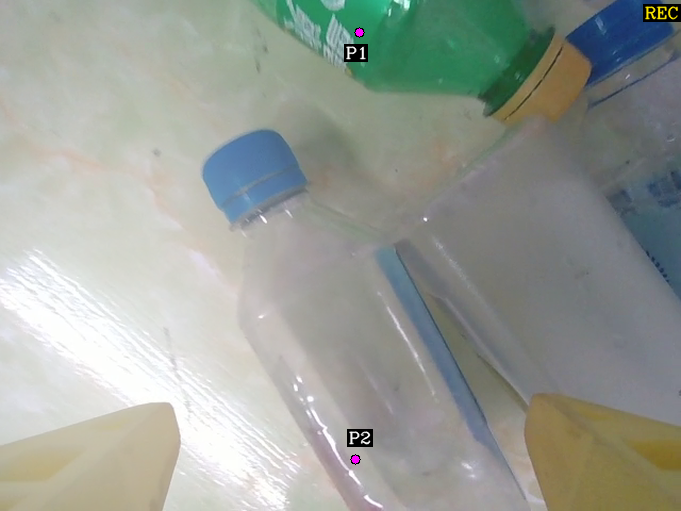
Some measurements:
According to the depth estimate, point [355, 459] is 11.7 centimetres from the camera.
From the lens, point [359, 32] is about 11.6 centimetres away.
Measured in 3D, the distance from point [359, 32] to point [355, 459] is 12.1 centimetres.
